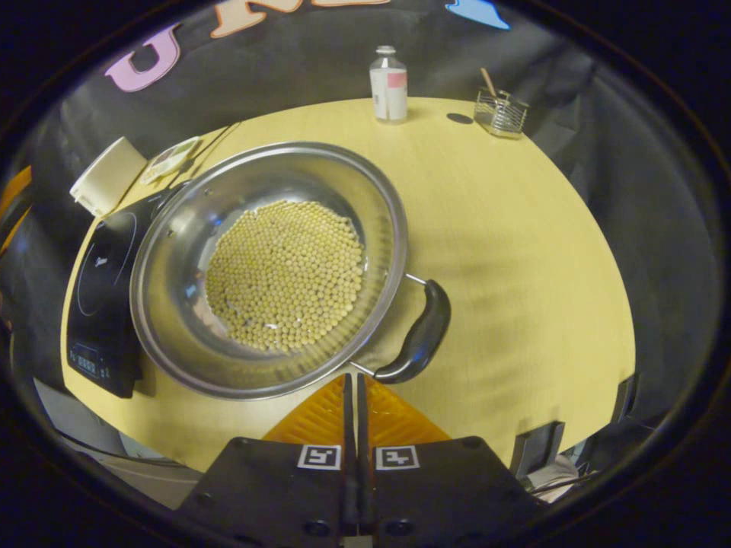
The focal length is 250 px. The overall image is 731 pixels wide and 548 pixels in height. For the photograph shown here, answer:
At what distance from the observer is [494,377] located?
186 millimetres

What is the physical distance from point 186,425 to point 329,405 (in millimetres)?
227

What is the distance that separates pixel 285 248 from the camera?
25.1 centimetres

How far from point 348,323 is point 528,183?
0.361 metres

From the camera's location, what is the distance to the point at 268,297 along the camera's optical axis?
228mm

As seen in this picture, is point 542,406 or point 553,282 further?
point 553,282

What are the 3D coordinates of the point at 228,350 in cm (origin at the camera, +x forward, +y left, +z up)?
(19.7, 13.1, -8.3)

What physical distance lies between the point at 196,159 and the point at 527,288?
0.648m

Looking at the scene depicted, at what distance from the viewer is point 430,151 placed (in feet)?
1.106

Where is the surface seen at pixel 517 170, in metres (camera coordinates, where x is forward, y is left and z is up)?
(0.315, -0.255, 0.197)

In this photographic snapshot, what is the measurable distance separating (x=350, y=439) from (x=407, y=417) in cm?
3.0

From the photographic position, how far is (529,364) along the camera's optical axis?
18.8 centimetres

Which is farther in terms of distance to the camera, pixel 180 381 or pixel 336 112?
pixel 336 112

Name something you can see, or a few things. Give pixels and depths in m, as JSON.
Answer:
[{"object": "table", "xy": [522, 251], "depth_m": 0.247}]

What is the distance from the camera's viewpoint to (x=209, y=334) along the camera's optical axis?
0.205 metres

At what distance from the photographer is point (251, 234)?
0.258 metres

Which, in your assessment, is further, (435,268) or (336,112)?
(336,112)

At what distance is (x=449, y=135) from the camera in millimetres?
362
